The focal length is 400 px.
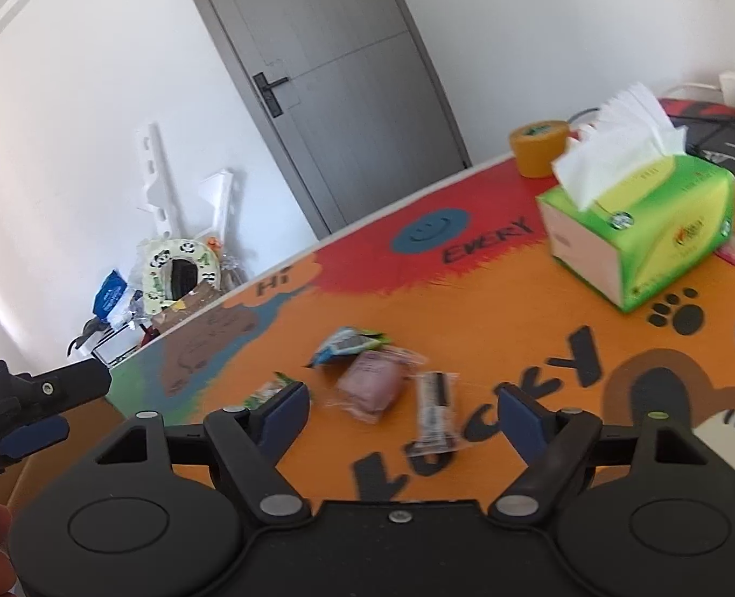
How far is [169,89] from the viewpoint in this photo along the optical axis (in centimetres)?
151.4

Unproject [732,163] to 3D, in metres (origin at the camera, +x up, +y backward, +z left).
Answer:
(0.145, -0.276, -0.383)

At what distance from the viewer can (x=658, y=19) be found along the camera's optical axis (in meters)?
0.43

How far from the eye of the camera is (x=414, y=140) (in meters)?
1.83

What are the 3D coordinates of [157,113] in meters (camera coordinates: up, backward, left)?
(0.850, -1.553, 0.996)

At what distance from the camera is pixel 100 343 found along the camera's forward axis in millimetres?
1850

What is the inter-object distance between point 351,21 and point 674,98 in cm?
150.7

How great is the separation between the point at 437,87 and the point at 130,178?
1551 millimetres

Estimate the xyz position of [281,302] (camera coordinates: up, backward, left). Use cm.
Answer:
(-0.5, -46.4, 10.0)

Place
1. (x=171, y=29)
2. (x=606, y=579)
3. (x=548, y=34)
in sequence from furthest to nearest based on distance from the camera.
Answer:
(x=171, y=29)
(x=548, y=34)
(x=606, y=579)

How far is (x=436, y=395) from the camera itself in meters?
0.23

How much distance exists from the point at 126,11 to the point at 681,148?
7.027ft

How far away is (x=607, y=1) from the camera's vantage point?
521mm

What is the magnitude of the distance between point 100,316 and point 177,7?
1570mm

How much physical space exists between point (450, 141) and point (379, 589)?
80.10 inches

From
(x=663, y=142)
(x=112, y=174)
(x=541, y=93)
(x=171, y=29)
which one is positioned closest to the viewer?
(x=663, y=142)

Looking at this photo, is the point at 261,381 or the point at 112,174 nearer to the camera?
the point at 261,381

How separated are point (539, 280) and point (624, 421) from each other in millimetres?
144

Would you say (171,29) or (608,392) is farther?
(171,29)

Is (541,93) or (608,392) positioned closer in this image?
(608,392)

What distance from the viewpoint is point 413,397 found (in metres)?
0.26

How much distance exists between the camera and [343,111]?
1718mm

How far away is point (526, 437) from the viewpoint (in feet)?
0.33
